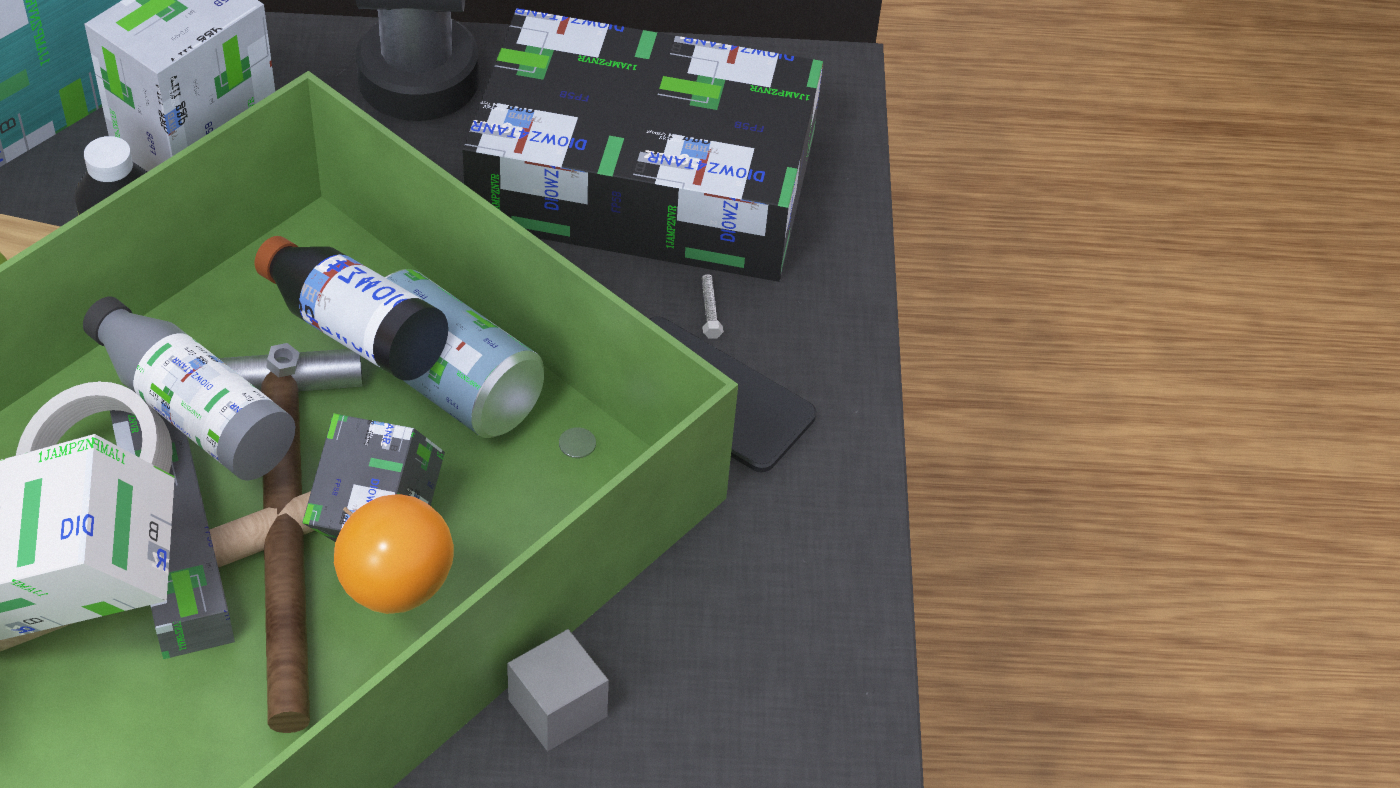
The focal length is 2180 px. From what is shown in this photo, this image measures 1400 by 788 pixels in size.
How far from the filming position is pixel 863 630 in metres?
1.390

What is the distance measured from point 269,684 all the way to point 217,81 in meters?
0.432

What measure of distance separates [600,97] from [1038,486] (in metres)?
0.846

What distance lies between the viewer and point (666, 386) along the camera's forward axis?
141.0cm

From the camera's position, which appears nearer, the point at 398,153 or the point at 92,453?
the point at 92,453

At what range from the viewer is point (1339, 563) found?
86.56 inches

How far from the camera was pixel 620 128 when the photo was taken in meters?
1.554

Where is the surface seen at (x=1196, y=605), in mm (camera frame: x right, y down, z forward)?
(491, 209, 2157)

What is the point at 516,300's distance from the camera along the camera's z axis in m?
1.484

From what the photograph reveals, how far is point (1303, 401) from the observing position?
7.648ft

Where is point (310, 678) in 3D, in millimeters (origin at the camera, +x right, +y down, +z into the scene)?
(-240, 175, 1343)

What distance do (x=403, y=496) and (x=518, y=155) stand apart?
337 millimetres

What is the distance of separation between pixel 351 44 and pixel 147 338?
41.9 cm

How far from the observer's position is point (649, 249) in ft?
5.167

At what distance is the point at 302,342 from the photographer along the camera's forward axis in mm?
1512

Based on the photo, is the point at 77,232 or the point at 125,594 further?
the point at 77,232

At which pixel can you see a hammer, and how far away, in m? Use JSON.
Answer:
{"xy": [289, 532], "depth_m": 1.381}

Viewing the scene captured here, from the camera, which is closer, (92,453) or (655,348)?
(92,453)

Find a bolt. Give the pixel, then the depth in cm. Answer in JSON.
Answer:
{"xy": [710, 309], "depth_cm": 154.2}
